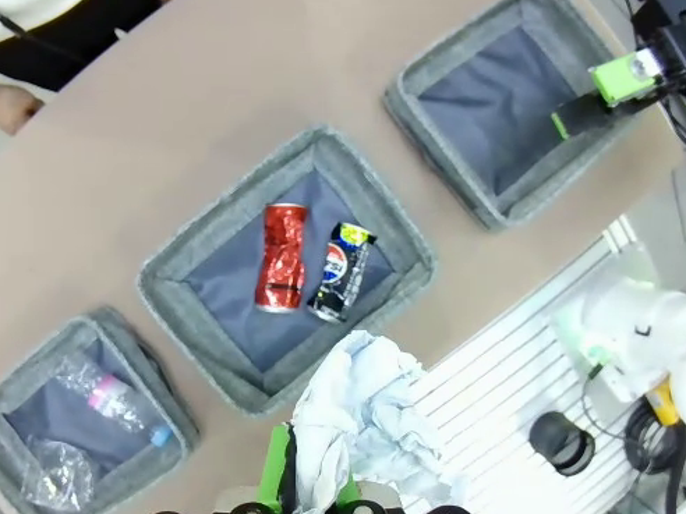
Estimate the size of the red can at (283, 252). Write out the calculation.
Actual size ≈ 12.5 cm
Edges: (276, 313), (289, 203)
Size in pixels = √((289 - 276)² + (313 - 203)²) = 111 px
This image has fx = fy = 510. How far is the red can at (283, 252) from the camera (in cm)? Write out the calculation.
Distance = focal length × actual size / size in pixels = 510 × 12.5 / 111 = 57.4 cm
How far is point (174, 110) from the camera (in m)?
0.596
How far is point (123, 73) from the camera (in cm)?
59.0
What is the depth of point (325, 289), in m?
0.570
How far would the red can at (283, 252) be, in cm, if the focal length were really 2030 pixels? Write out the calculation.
Distance = focal length × actual size / size in pixels = 2030 × 12.5 / 111 = 228.6 cm
